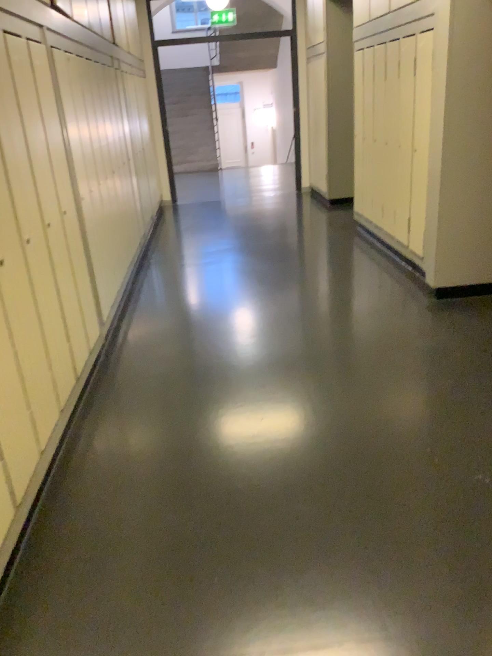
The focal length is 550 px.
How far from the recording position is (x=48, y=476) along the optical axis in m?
2.30

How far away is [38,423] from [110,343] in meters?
1.44

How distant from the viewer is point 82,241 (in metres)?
3.13

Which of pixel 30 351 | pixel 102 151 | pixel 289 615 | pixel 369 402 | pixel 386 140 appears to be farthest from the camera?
pixel 386 140

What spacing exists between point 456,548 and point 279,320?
219 centimetres

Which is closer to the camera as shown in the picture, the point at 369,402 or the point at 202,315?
the point at 369,402

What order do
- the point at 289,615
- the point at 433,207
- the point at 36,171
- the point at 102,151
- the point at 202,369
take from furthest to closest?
the point at 102,151, the point at 433,207, the point at 202,369, the point at 36,171, the point at 289,615

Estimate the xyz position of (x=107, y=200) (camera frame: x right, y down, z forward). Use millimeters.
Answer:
(-1012, -892, 4027)

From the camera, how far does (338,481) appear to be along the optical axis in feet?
7.19

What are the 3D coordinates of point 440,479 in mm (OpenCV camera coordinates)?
(773, 625, 2156)

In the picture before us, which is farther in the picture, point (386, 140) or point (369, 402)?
point (386, 140)

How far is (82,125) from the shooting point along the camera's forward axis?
3416 mm

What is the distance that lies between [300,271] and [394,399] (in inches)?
87.8

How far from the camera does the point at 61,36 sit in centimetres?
308

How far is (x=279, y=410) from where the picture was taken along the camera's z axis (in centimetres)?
273

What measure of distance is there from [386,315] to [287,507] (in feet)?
6.54

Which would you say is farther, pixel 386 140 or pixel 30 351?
pixel 386 140

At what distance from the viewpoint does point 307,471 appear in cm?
227

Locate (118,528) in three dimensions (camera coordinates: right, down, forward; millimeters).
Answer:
(-475, 775, 2043)

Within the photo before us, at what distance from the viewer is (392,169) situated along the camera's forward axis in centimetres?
468

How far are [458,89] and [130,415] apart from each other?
2773 mm

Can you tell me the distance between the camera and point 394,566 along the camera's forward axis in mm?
1780

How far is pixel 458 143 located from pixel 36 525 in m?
3.23
